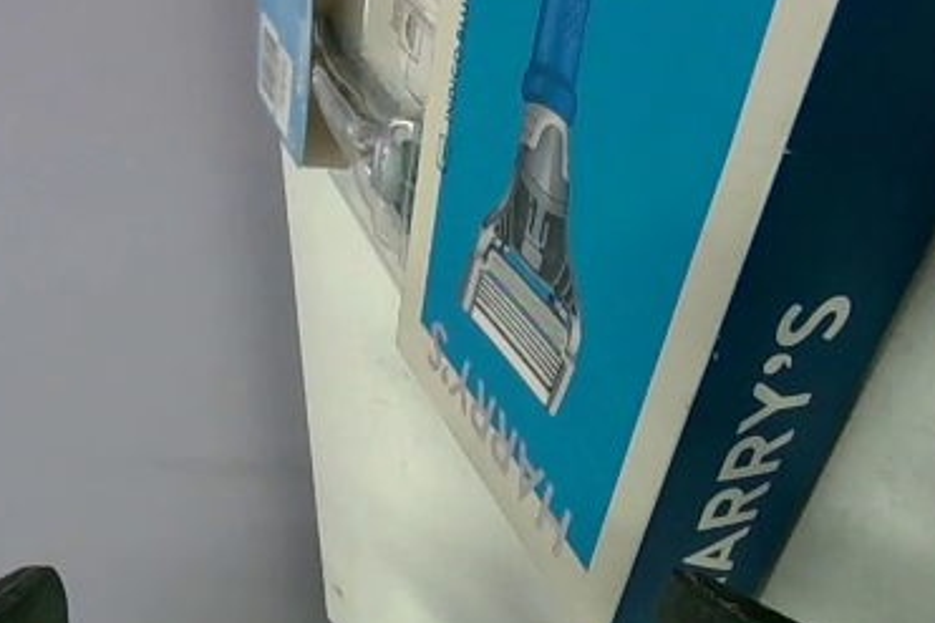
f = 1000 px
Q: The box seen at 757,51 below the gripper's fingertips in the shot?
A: no
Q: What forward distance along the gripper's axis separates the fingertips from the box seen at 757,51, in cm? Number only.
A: 4.2
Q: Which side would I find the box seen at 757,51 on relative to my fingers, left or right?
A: right
